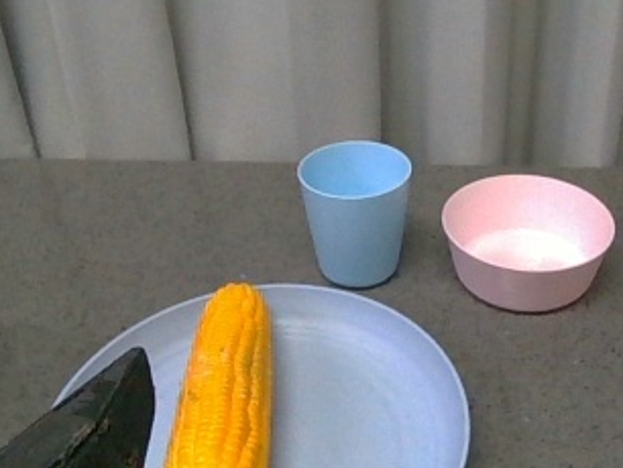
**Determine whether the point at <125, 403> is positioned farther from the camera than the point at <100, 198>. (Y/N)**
N

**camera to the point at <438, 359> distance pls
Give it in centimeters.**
46.6 cm

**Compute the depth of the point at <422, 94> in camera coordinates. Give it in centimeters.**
70.7 cm

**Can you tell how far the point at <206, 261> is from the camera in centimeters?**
61.5 cm

